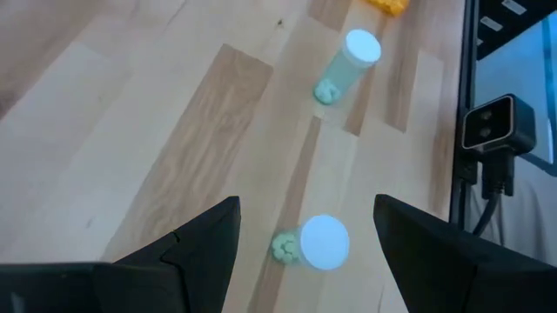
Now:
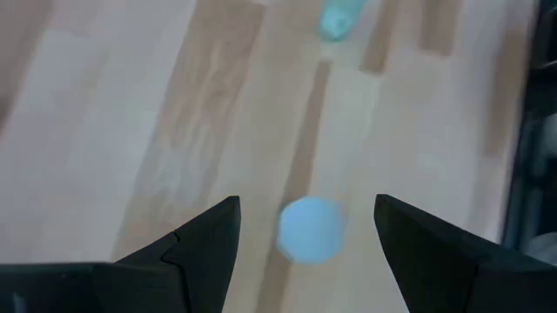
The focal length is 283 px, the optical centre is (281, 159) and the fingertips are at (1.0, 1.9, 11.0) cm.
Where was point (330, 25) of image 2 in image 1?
[323, 93]
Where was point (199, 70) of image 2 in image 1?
[212, 107]
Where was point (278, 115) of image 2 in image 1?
[277, 155]
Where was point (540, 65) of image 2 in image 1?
[466, 147]
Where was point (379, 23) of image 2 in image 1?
[358, 99]
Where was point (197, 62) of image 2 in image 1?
[211, 100]
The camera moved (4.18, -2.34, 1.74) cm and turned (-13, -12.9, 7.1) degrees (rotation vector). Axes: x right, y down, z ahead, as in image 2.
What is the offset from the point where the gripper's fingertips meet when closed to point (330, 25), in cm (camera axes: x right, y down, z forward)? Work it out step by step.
In image 1: (323, 93)
Lens distortion: small
With the camera's turn undone = (323, 93) rotated by (13, 12.9, -7.1) degrees = (384, 3)
Shift in x = 384 - 330 = 54 px
Pixels from centre = 384 - 281 = 103 px
Depth = (focal length * move right - pixels from centre * move ahead) / shift = (283 * 4.18 - 103 * 1.74) / 54 = (1182.94 - 179.22) / 54 = 1003.72 / 54 = 18.6 cm
Right of the camera = (x - centre x) * depth / focal length = (330 - 281) * 18.6 / 283 = 3.2 cm
Down from the camera = (y - centre y) * depth / focal length = (25 - 159) * 18.6 / 283 = -8.8 cm
Offset = (right, down, depth) - fingertips = (3.2, -8.8, 18.6) - (1.0, 1.9, 11.0) = (2.2, -10.7, 7.6) cm
Between the fingers? no
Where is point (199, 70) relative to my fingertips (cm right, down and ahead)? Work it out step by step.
In image 1: (212, 107)
Lens distortion: small
With the camera's turn undone = (212, 107) rotated by (13, 12.9, -7.1) degrees = (265, 45)
Shift in x = 265 - 199 = 66 px
Pixels from centre = 265 - 281 = -16 px
Depth = (focal length * move right - pixels from centre * move ahead) / shift = (283 * 4.18 - (-16) * 1.74) / 66 = (1182.94 - (-27.84)) / 66 = 1210.78 / 66 = 18.3 cm
Right of the camera = (x - centre x) * depth / focal length = (199 - 281) * 18.3 / 283 = -5.3 cm
Down from the camera = (y - centre y) * depth / focal length = (70 - 159) * 18.3 / 283 = -5.8 cm
Offset = (right, down, depth) - fingertips = (-5.3, -5.8, 18.3) - (1.0, 1.9, 11.0) = (-6.3, -7.7, 7.3) cm
Between the fingers? no
